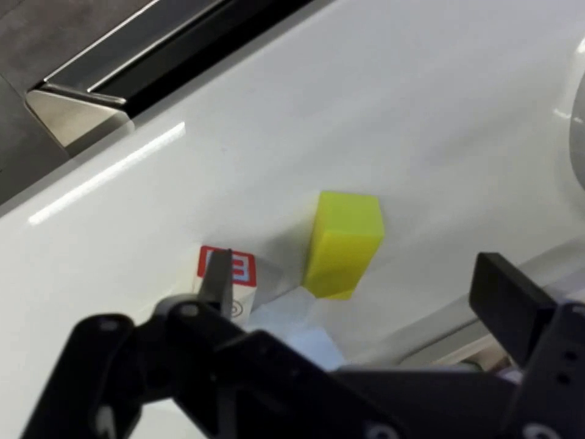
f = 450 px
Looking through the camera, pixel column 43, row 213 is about 214 millimeters away.
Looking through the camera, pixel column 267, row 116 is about 205 millimeters away.
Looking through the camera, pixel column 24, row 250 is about 222 millimeters away.
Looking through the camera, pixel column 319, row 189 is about 225 millimeters away.
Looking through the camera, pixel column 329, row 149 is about 216 millimeters away.
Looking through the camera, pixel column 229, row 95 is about 199 millimeters away.
